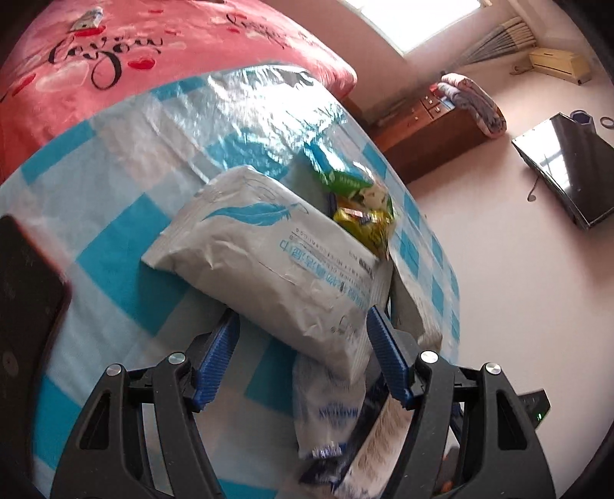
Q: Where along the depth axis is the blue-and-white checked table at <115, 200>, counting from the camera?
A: 9.4 centimetres.
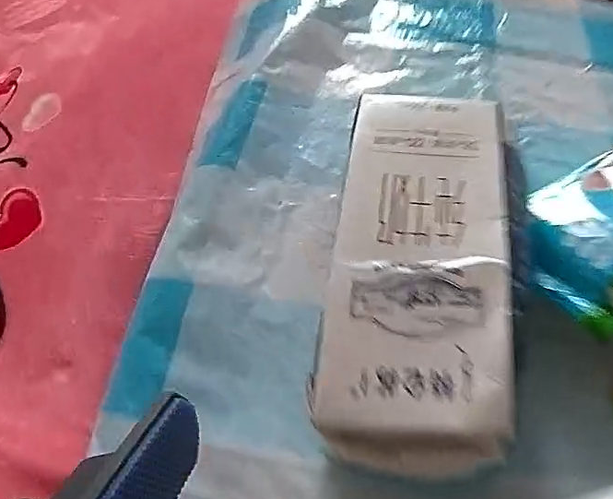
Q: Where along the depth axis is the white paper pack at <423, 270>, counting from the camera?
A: 16.6 centimetres.
